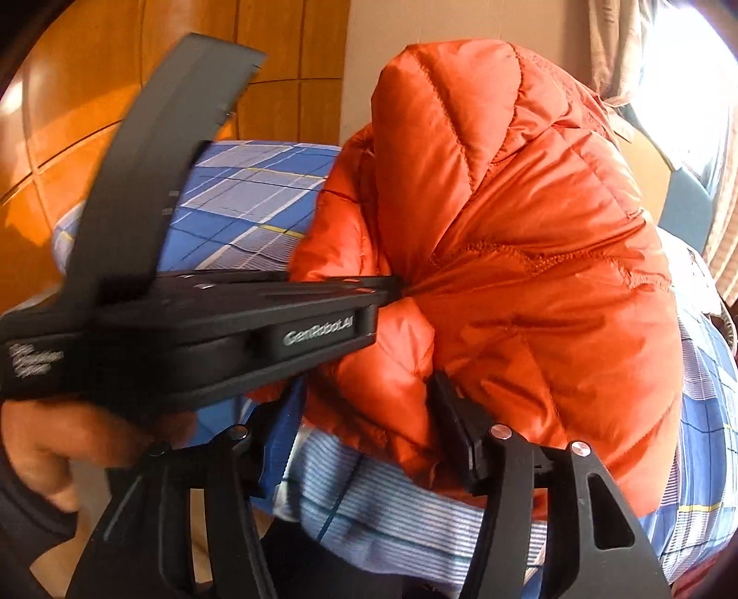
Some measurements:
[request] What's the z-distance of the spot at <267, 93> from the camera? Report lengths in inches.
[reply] 33.7
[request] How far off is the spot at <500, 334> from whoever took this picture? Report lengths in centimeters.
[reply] 12.1
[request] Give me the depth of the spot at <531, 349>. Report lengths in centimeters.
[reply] 11.0
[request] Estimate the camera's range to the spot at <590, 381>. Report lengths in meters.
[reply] 0.090
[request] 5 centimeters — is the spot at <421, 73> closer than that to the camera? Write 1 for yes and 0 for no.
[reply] 0
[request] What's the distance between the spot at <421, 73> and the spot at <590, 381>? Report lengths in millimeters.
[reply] 164
